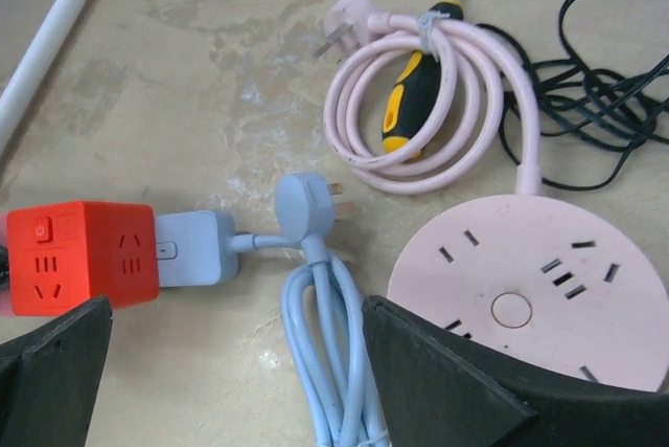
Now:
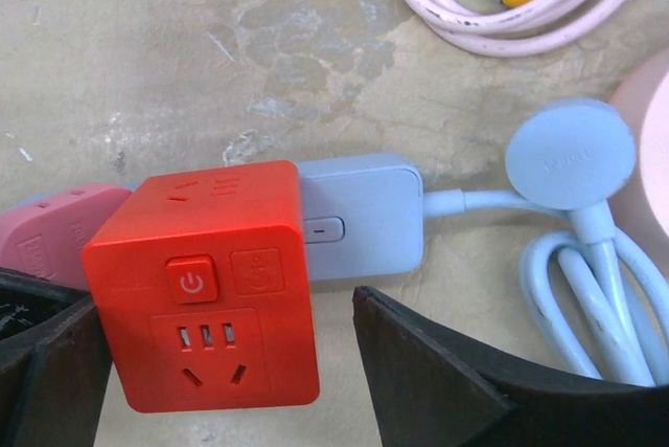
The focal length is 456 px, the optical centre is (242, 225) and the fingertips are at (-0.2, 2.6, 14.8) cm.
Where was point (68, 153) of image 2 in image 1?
[124, 178]
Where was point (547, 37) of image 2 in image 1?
[410, 183]
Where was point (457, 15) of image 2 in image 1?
[351, 153]
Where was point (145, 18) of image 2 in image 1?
[195, 113]
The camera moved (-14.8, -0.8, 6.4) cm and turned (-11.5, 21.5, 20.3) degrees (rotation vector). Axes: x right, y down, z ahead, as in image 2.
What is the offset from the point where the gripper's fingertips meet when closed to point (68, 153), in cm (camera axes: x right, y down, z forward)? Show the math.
Same point in image 1: (124, 178)
Lens distortion: small
With the camera's turn undone = (124, 178) rotated by (11.5, -21.5, -20.3) degrees = (-126, 155)
Parallax in x = -126 - 68 = -194 px
Pixels from centre = -126 - 242 = -368 px
Depth = (focal length · move right - pixels from centre · move ahead) / parallax = (456 · (-14.8) - (-368) · 6.4) / (-194) = (-6748.8 - (-2355.2)) / (-194) = -4393.6 / (-194) = 22.6 cm
Right of the camera = (x - centre x) · depth / focal length = (68 - 242) · 22.6 / 456 = -8.6 cm
Down from the camera = (y - centre y) · depth / focal length = (153 - 225) · 22.6 / 456 = -3.6 cm
From the fingertips = (right, down, depth) - fingertips = (-8.6, -3.6, 22.6) - (-0.2, 2.6, 14.8) = (-8.4, -6.2, 7.8) cm
If I closed now, would that point be between the fingertips? no
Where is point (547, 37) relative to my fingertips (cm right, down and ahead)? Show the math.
Same point in image 1: (410, 183)
Lens distortion: small
With the camera's turn undone = (410, 183) rotated by (11.5, -21.5, -20.3) degrees = (198, 67)
Parallax in x = 198 - 547 = -349 px
Pixels from centre = 198 - 242 = -44 px
Depth = (focal length · move right - pixels from centre · move ahead) / parallax = (456 · (-14.8) - (-44) · 6.4) / (-349) = (-6748.8 - (-281.6)) / (-349) = -6467.2 / (-349) = 18.5 cm
Right of the camera ≈ 12.6 cm
Down from the camera ≈ -7.7 cm
From the fingertips = (right, down, depth) - fingertips = (12.6, -7.7, 18.5) - (-0.2, 2.6, 14.8) = (12.8, -10.3, 3.7) cm
If I closed now, would that point be between the fingertips? no
